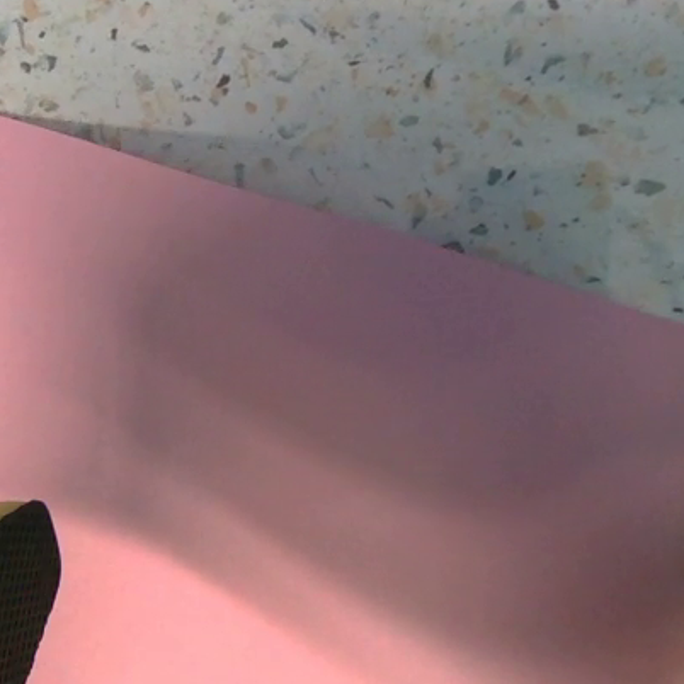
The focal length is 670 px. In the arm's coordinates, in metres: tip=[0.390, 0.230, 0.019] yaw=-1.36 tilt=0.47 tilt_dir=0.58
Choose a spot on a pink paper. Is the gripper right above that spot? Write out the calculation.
Pink paper: pixel (332, 451)
Going straight down, the gripper lands at: (387, 510)
Error right in the picture: about -0.008 m
Error up in the picture: about 0.009 m
Picture right, in the arm's axes = (cos(yaw), sin(yaw)) = (cos(-1.36), sin(-1.36)) = (0.209, -0.978)
Picture up, in the arm's axes = (-sin(yaw), cos(yaw)) = (0.978, 0.209)
Move = error right * picture right + error up * picture up = -0.008 * (0.209, -0.978) + 0.009 * (0.978, 0.209) = (0.007, 0.010) m
New position = tip + move = (0.390, 0.230) + (0.007, 0.010) = (0.397, 0.240) m
Distance to move = sqrt(0.007^2 + 0.010^2) = 0.012 m
Lined up (within 0.02 m)? 0.012 < 0.02, so yes
